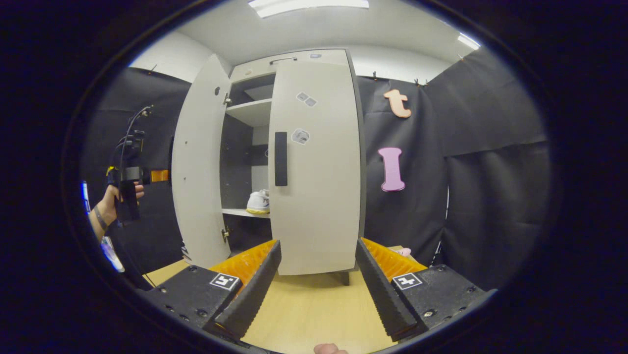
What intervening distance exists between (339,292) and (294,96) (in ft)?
2.492

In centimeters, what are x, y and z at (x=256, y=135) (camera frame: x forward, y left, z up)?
(76.5, 31.1, 27.4)

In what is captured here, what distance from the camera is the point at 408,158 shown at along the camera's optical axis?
35.28 inches

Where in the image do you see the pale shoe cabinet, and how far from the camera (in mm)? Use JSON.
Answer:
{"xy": [314, 73], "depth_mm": 409}

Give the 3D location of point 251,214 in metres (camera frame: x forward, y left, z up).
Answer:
(0.475, 0.207, -0.125)

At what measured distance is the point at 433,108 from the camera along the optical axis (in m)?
0.842

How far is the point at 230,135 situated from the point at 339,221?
564 millimetres

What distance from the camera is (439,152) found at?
2.818 feet

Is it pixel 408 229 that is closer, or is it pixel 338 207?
pixel 338 207

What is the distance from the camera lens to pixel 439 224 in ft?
2.846

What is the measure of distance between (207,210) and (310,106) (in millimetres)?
495

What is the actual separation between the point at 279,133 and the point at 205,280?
385 mm

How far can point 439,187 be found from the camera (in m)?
0.864

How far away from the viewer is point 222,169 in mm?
520

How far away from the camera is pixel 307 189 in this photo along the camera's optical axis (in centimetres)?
41.3

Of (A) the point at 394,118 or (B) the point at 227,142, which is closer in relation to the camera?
(B) the point at 227,142

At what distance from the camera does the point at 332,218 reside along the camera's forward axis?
42.3 cm
